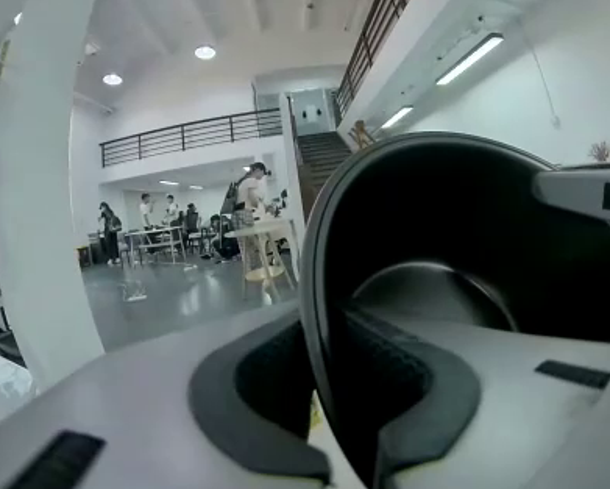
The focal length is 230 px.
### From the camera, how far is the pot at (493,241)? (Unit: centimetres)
The camera is 15.6 centimetres from the pot at (493,241).

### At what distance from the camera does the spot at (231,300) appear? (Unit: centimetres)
Depth: 261.0 centimetres.

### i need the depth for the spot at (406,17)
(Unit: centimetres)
Roughly 159.0 centimetres from the viewpoint.

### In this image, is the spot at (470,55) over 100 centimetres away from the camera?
Yes.

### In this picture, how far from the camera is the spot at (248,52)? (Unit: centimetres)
About 464.1 centimetres from the camera.

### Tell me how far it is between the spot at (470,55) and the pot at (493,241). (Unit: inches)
It comes to 117.8 inches.

